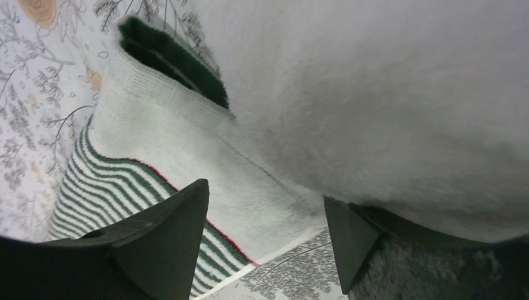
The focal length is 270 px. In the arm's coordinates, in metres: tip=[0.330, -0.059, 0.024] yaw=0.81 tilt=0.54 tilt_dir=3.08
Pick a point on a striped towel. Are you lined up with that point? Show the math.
Striped towel: at (162, 139)
Spot straight below the gripper: (275, 170)
Error right in the image ≈ -0.075 m
Error up in the image ≈ 0.012 m
Image right, in the arm's axes = (cos(yaw), sin(yaw)) = (cos(0.81), sin(0.81)) = (0.689, 0.724)
Image up, in the arm's axes = (-sin(yaw), cos(yaw)) = (-0.724, 0.689)
Move = error right × image right + error up × image up = -0.075 × (0.689, 0.724) + 0.012 × (-0.724, 0.689) = (-0.060, -0.046) m
Goal = tip + move = (0.330, -0.059) + (-0.060, -0.046) = (0.270, -0.105) m
Distance to move = √((-0.060)² + (-0.046)²) = 0.076 m
Lined up (within 0.02 m)? 0.076 ≥ 0.02, so no
